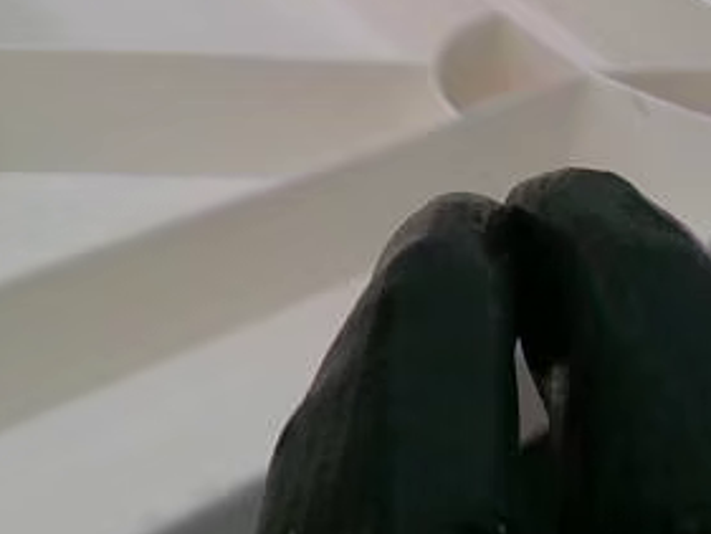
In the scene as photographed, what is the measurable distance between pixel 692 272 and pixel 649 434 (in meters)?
0.016

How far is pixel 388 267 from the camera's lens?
82 millimetres

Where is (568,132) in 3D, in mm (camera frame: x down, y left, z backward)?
(-28, -44, -207)

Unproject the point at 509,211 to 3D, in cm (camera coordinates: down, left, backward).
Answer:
(-0.5, -1.3, -8.8)

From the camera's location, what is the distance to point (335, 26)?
0.257 metres

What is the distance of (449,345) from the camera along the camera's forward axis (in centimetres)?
6.8

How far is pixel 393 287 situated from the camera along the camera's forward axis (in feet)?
0.251

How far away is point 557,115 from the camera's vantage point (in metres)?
0.207

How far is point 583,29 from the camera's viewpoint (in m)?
0.233

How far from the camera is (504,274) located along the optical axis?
7.6 centimetres

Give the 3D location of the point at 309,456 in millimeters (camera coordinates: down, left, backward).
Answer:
(12, 3, -69)

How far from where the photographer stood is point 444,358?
0.222 ft

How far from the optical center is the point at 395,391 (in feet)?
0.218
